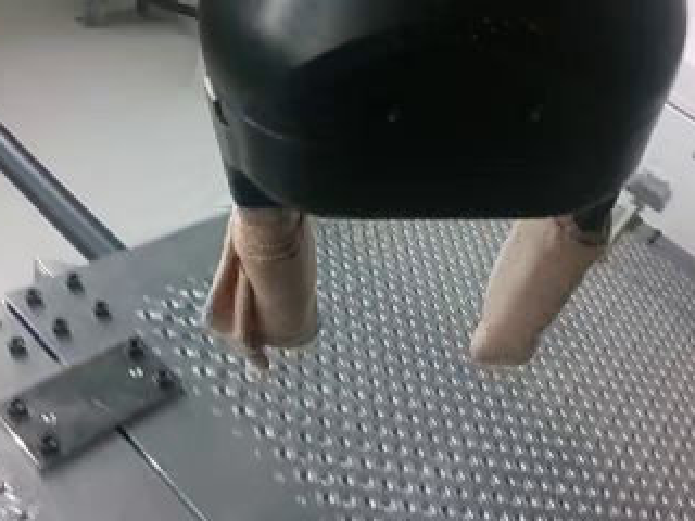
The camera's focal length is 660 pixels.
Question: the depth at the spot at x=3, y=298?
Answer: It's about 0.443 metres away.

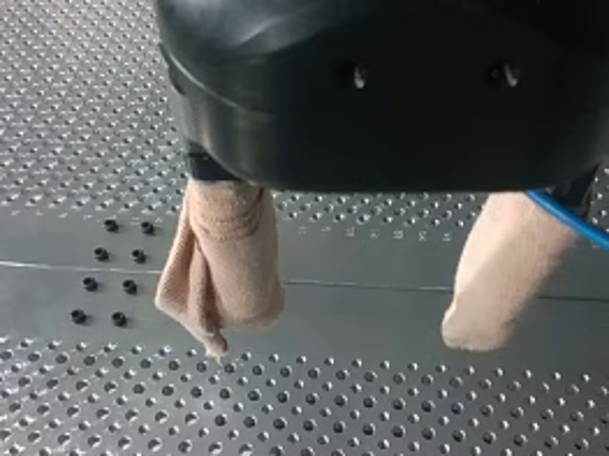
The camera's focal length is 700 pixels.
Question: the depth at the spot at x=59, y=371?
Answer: It's about 0.501 metres away.

